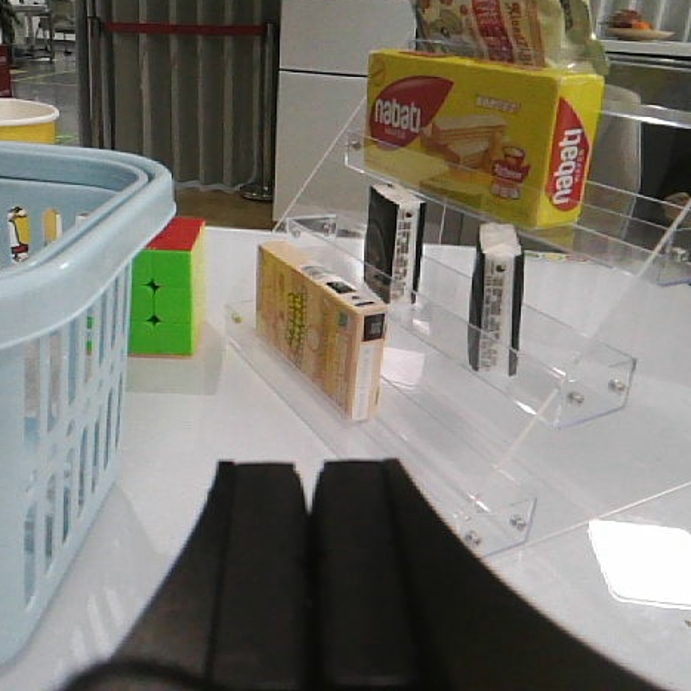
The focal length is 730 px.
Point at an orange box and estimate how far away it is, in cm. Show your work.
Location: (493, 136)
Endpoints: (470, 206), (487, 62)
Size in pixels = √((487 - 470)² + (206 - 62)²) = 145 px
True size ≈ 9.1 cm
Distance = focal length · true size / size in pixels = 730 · 9.1 / 145 = 45.8 cm
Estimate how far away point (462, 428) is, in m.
0.51
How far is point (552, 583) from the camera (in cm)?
38.1
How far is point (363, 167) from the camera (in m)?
0.60
